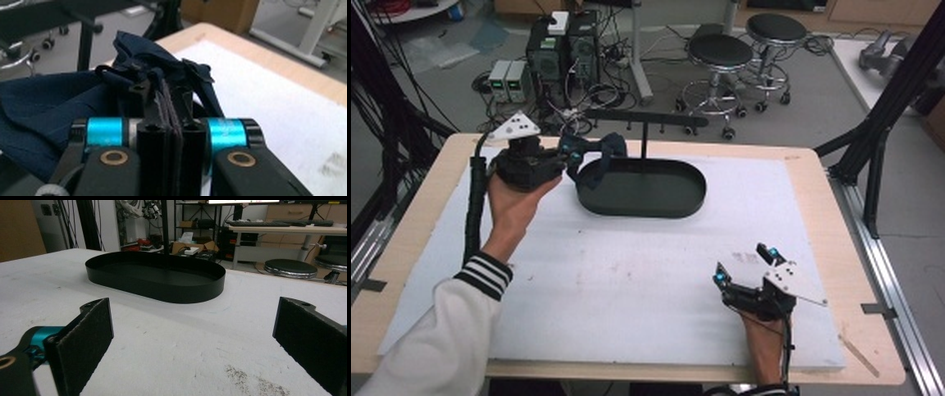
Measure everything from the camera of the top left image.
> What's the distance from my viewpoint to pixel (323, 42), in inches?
92.2 in
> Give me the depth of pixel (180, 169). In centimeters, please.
8.6 cm
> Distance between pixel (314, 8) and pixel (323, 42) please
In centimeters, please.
78.0 cm
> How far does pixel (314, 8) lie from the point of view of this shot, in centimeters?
297.8 cm
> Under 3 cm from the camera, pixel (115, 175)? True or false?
false
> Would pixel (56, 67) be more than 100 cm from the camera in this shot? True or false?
true
